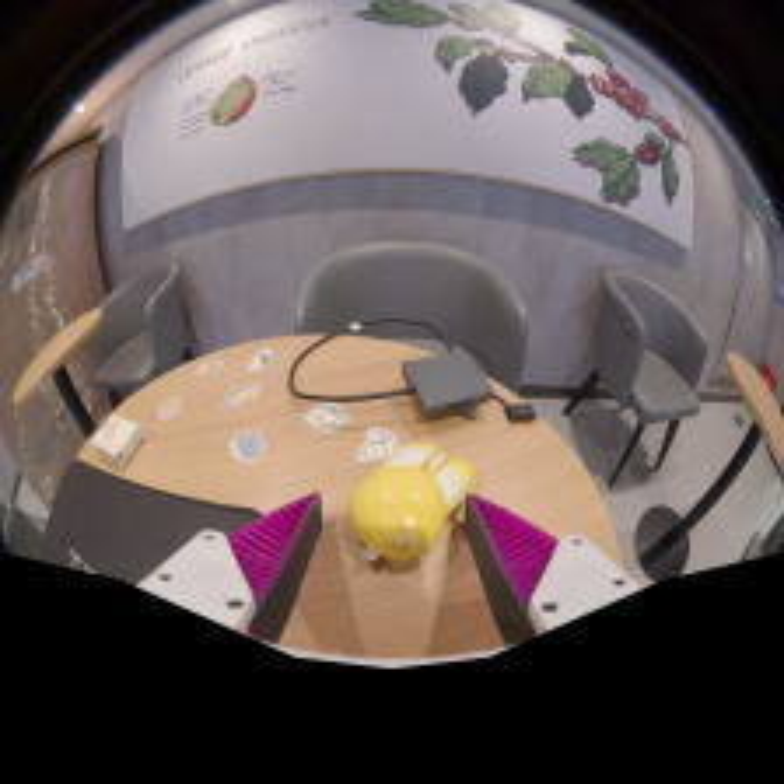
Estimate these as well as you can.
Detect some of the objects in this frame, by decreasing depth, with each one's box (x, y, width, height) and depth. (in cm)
gray chair: [294, 242, 234, 150], 96.9 cm
paper sticker: [248, 350, 25, 21], 35.9 cm
paper sticker: [220, 382, 42, 28], 30.4 cm
paper sticker: [158, 396, 24, 24], 28.3 cm
paper sticker: [301, 402, 49, 32], 27.8 cm
round wooden table: [77, 336, 543, 322], 26.3 cm
paper sticker: [357, 427, 42, 35], 25.4 cm
paper sticker: [231, 430, 35, 32], 24.7 cm

